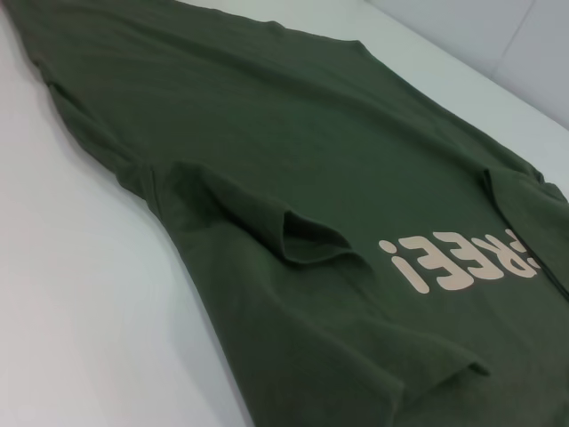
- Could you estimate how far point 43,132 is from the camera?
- 34.1 cm
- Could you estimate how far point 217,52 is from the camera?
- 57.2 cm
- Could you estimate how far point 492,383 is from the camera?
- 28.7 cm
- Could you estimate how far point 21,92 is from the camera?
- 37.3 cm
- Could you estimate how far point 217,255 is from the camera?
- 27.5 cm
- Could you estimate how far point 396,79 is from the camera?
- 74.7 cm
